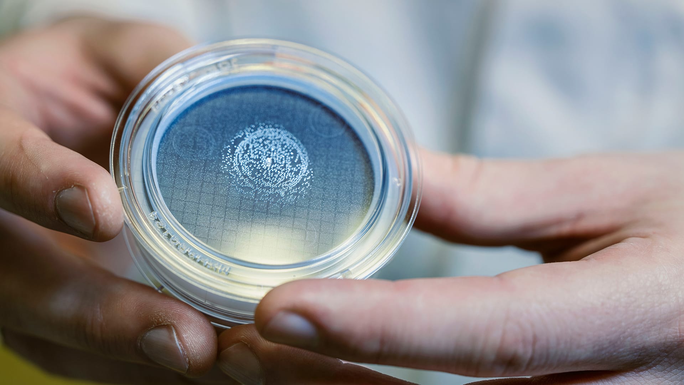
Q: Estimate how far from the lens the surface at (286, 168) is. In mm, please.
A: around 127mm
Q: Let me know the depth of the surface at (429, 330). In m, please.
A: around 0.11m
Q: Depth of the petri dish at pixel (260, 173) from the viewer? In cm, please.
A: around 12cm
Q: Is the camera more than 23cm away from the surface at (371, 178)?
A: no
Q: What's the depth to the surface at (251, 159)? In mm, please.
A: around 126mm
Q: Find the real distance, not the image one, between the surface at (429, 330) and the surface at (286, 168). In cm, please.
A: around 4cm
